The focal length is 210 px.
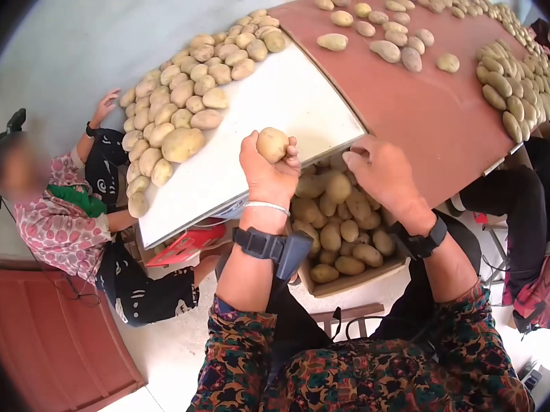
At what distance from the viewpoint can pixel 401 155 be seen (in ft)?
0.79

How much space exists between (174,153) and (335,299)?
2.292 feet

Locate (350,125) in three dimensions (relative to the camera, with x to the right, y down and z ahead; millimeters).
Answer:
(147, -160, 376)

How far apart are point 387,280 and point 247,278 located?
62.8 centimetres

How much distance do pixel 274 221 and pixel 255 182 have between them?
57 millimetres

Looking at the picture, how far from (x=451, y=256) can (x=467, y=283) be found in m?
0.05

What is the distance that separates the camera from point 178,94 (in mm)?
463

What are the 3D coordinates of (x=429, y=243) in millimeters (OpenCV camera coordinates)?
(192, 47, 208)

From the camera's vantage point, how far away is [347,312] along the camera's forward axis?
658 mm

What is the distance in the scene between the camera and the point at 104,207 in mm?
646

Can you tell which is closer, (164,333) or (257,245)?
(257,245)

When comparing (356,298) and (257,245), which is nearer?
(257,245)

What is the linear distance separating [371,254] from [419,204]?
12.47 inches

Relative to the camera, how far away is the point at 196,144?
1.404ft

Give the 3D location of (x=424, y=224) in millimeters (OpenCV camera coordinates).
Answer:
(182, 22, 209)

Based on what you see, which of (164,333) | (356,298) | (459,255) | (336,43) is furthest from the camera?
(164,333)

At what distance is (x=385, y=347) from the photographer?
23.3cm

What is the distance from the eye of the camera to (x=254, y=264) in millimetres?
273

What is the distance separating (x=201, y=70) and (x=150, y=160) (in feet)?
0.89

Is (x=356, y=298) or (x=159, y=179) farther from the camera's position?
(x=356, y=298)

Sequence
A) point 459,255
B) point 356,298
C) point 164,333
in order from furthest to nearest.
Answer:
point 164,333 > point 356,298 > point 459,255

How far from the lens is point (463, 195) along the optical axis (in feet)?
1.56

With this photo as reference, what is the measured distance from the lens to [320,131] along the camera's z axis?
0.39 m
